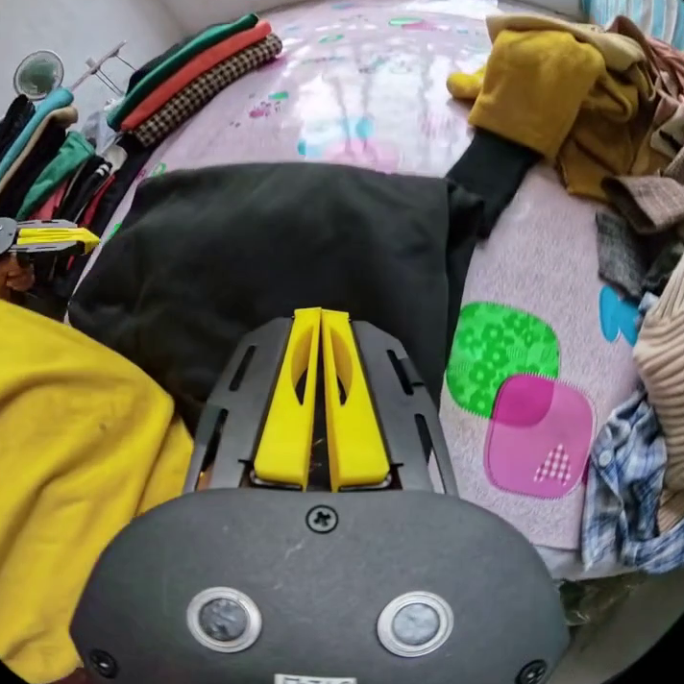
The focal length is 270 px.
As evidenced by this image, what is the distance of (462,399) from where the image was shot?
265 millimetres

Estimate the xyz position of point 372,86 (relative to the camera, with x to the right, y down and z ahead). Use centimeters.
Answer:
(8.7, -56.7, 42.7)

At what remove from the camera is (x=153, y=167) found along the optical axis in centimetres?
51.4

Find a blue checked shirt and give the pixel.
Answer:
[622,493]

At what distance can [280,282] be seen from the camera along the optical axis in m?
0.270

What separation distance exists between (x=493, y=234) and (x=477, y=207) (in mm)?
43

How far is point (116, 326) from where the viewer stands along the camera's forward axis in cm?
30.1

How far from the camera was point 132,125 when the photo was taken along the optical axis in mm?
464

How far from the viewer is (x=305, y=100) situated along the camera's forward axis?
1.485 feet

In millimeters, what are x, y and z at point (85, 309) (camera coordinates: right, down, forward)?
(-449, -42, 328)

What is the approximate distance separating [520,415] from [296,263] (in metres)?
0.293

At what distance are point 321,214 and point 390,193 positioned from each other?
0.294ft

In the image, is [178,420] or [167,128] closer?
[178,420]

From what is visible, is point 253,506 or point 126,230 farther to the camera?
point 126,230

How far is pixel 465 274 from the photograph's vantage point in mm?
287

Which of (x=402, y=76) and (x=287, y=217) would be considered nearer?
(x=287, y=217)

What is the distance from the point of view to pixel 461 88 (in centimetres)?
33.3

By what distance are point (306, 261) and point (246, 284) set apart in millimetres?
71
